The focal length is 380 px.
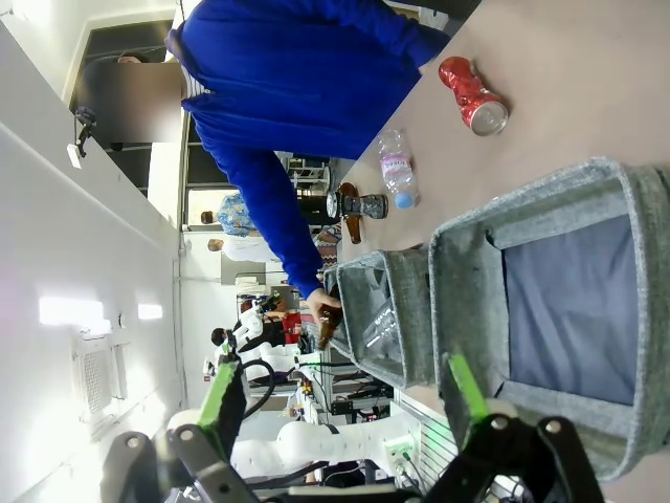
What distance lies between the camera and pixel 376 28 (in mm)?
602

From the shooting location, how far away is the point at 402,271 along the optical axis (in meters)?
0.542

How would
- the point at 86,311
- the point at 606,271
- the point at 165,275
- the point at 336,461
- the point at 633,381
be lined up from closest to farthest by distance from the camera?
1. the point at 633,381
2. the point at 606,271
3. the point at 336,461
4. the point at 86,311
5. the point at 165,275

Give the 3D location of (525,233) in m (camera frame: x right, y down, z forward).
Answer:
(0.210, -0.028, 0.379)

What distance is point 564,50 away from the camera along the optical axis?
0.944ft

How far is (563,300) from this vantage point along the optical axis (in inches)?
12.78

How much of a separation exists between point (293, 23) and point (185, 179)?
5030mm

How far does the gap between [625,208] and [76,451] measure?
3.067m

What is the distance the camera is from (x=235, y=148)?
0.868 m

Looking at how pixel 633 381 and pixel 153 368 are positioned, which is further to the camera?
pixel 153 368

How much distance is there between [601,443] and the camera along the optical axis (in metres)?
0.238

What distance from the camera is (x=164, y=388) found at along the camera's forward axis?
416.6 centimetres

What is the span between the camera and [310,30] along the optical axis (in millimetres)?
605

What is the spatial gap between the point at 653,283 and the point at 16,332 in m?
2.557

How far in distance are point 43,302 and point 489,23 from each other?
2706 millimetres

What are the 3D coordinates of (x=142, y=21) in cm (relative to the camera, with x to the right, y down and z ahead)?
(-257.8, -317.3, 385.7)

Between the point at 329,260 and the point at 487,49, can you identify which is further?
the point at 329,260
